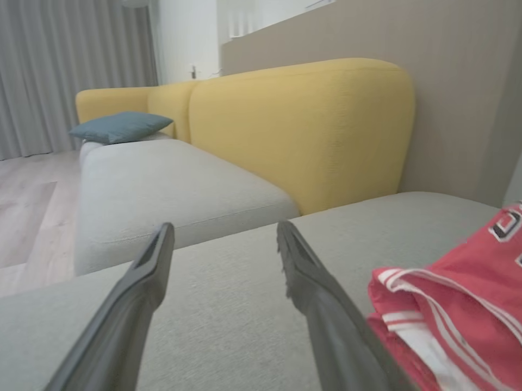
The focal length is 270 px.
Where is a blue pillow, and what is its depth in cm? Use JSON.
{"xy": [119, 126], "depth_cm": 154.5}
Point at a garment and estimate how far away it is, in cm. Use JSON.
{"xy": [473, 304], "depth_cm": 21.5}
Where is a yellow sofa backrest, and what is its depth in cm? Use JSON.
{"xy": [305, 131], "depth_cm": 70.3}
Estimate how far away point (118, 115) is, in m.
1.721
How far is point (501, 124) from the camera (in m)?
0.591
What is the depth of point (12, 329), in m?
0.290
